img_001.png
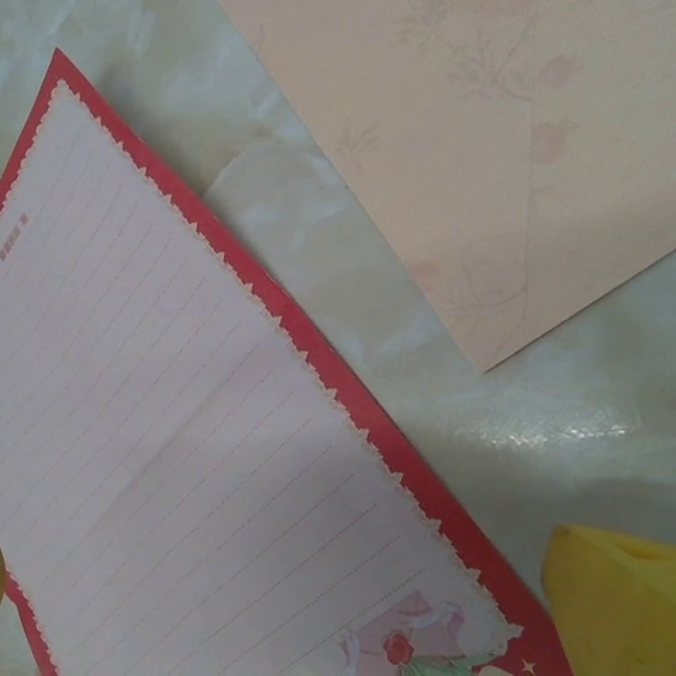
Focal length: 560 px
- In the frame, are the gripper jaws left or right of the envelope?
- left
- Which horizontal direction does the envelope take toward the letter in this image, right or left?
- left
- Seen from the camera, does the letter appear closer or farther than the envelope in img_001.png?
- farther
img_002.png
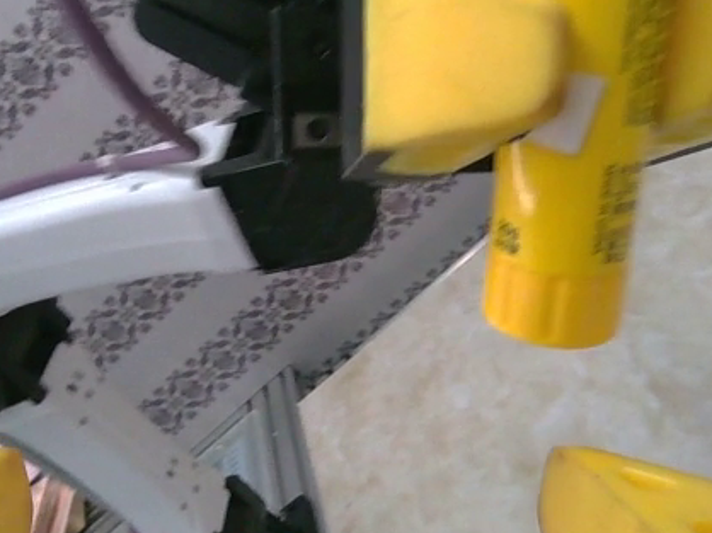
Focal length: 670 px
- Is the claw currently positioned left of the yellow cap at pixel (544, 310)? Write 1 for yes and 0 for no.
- 1
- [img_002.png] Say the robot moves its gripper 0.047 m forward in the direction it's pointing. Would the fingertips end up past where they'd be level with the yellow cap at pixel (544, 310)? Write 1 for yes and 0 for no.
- 1
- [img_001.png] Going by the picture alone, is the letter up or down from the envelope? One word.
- down
